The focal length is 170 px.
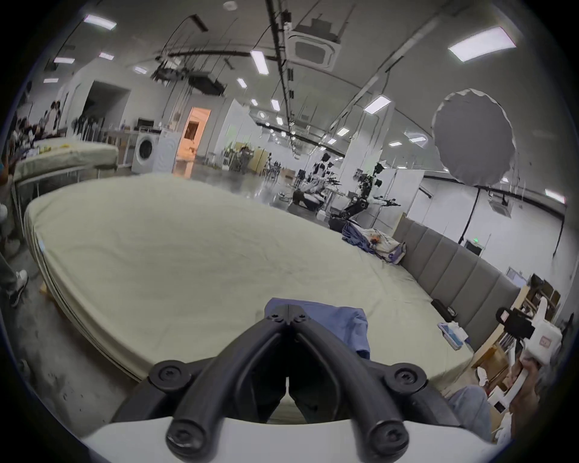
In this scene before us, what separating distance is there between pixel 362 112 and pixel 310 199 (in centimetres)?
472.0

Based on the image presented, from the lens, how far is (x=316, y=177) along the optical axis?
4173 mm

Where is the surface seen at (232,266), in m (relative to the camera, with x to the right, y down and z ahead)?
(-0.155, 0.091, 0.439)

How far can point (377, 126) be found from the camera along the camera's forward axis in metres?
5.21

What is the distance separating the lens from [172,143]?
2.22 metres

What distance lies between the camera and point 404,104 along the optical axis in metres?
4.26

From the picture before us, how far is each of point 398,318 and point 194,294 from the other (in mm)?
617

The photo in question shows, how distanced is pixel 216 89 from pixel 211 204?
742.8 centimetres

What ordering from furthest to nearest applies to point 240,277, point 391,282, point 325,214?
1. point 325,214
2. point 391,282
3. point 240,277

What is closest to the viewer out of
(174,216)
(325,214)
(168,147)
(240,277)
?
(240,277)

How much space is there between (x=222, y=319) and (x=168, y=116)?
8.22 metres

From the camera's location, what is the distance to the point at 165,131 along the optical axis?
1.92 m

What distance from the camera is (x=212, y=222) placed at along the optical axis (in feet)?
2.10

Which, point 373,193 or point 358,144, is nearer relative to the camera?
point 373,193

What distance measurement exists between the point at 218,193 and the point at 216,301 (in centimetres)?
91.0

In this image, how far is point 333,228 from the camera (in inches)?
113.75

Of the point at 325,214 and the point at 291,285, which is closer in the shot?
the point at 291,285

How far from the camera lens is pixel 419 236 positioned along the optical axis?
3.290 feet

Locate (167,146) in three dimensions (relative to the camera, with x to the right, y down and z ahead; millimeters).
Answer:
(-2022, -1426, 2123)

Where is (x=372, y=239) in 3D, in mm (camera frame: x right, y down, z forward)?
(611, 55, 1179)

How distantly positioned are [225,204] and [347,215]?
96.32 inches

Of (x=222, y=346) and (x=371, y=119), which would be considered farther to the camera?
(x=371, y=119)

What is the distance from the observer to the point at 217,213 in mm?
734
